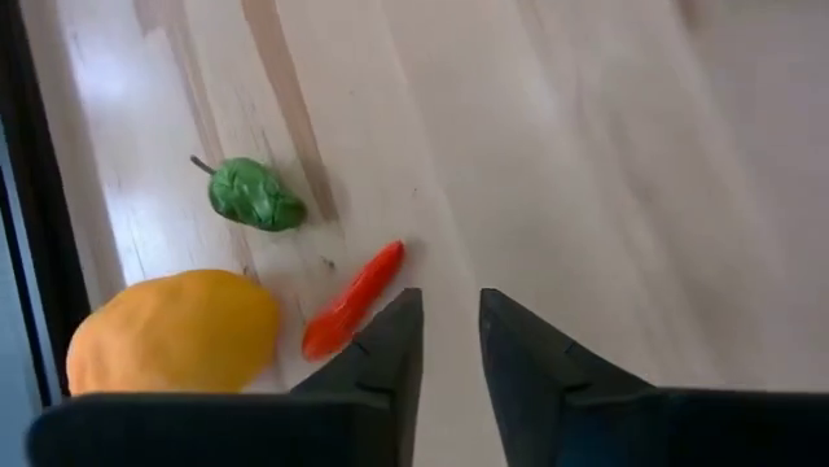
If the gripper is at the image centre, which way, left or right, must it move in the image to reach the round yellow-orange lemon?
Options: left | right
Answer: left
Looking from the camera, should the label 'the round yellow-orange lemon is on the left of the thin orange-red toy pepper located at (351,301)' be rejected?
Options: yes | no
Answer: no
